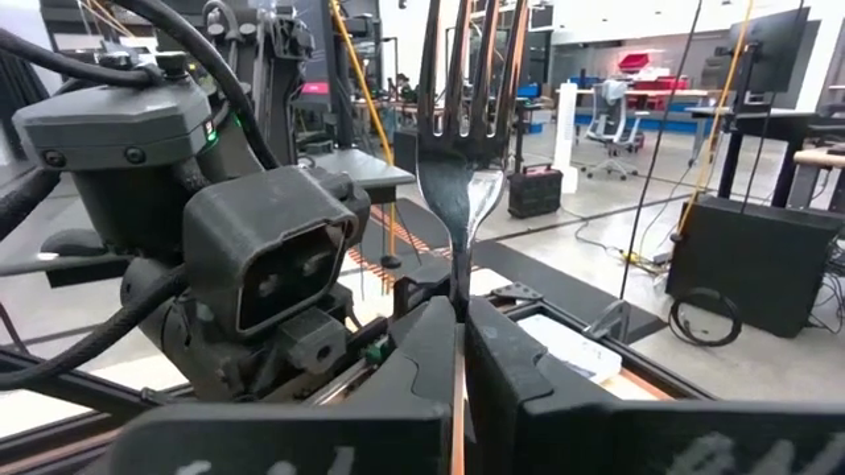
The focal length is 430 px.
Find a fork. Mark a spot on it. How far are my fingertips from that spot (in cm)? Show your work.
Where the fingertips would meet: pixel (460, 312), depth ≈ 10.9 cm
Fork: pixel (462, 158), depth ≈ 10.0 cm
Ahead = object depth - fingertip depth = 10.0 - 10.9 = -0.9 cm
Right of the fingertips ≈ 0.0 cm
Down from the fingertips ≈ -3.8 cm
Distance = √(ahead² + right² + down²) = √((-0.9)² + 0.0² + (-3.8)²) = 3.9 cm
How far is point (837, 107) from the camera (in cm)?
217.7
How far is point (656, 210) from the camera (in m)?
3.796
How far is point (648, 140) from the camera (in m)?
5.297
